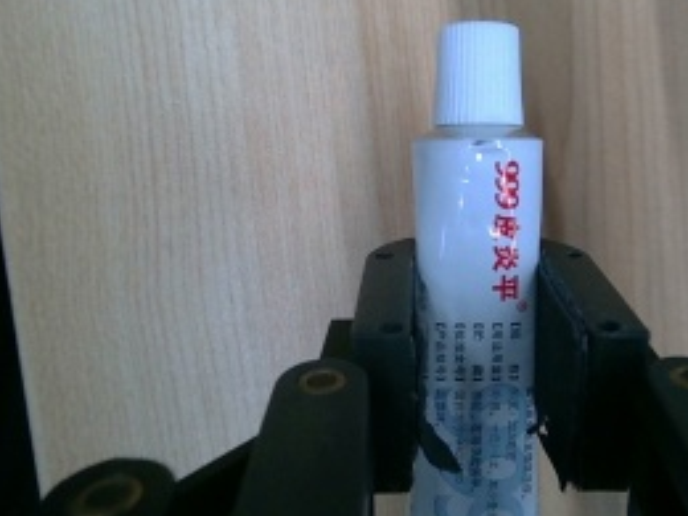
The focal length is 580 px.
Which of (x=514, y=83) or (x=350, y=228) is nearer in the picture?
(x=514, y=83)

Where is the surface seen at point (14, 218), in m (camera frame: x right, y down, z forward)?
(-0.071, -0.009, 0.137)

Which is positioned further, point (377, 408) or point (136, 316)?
point (136, 316)

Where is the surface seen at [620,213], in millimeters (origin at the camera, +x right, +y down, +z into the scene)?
(61, -10, 120)

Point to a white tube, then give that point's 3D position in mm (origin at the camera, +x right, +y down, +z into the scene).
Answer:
(477, 234), at (21, -4, 86)

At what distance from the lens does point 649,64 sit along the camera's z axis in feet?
0.383

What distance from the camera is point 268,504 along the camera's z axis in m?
0.053

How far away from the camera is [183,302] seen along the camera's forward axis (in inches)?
5.25

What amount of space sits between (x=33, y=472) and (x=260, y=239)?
0.074 metres

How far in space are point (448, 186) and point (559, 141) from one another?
48mm

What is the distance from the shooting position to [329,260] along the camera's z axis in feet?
0.421

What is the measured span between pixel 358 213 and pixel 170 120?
46 millimetres

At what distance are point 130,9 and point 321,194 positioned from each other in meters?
0.058

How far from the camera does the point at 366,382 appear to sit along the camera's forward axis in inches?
2.79

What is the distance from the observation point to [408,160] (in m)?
0.125

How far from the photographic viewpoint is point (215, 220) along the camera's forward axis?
0.131 m

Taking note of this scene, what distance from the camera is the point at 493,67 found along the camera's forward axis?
0.087 metres

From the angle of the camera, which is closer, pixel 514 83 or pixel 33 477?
pixel 514 83
